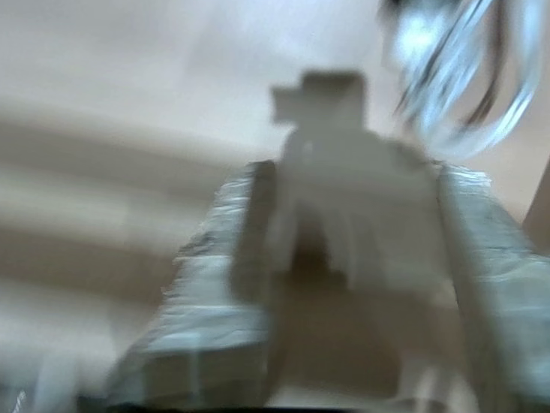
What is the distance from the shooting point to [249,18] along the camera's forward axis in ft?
0.918

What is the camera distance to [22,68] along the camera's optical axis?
301 millimetres

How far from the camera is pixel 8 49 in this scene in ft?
0.981

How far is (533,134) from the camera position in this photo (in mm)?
290

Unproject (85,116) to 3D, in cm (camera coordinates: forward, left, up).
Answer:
(30.6, 11.6, 5.5)

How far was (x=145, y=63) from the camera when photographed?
29.4cm

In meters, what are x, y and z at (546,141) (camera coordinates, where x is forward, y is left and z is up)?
(0.286, -0.172, 0.041)

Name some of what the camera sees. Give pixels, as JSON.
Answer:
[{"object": "cord", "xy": [458, 47]}]

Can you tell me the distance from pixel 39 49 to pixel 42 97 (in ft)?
0.094

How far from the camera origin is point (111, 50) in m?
0.293

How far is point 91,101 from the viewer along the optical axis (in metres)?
0.304

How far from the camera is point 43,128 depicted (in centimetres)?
31.2
